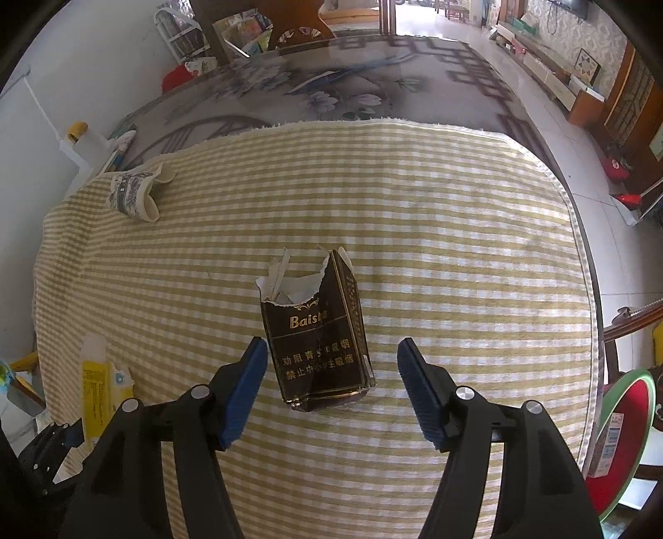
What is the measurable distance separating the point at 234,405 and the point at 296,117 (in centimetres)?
25.6

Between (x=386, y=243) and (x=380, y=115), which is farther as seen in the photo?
(x=380, y=115)

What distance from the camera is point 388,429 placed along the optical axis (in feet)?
0.393

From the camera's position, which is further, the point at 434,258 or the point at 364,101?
the point at 364,101

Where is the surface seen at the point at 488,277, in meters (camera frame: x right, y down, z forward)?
(0.096, -0.001, 0.136)

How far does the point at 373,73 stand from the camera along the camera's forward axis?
237 mm

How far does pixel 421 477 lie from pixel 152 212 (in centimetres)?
30.3

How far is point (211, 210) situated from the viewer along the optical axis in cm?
19.6

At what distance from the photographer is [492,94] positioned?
7.78 inches

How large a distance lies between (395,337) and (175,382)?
0.157 metres

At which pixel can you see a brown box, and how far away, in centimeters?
(321, 344), 11.4 centimeters

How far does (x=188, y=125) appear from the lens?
27.4 centimetres

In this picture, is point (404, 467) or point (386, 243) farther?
point (386, 243)

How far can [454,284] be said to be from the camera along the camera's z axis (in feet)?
0.457

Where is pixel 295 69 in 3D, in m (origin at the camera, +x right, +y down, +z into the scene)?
(-0.052, -0.302, 0.274)

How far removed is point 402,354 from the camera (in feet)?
0.333

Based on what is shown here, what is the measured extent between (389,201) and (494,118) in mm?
170

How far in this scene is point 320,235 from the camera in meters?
0.167
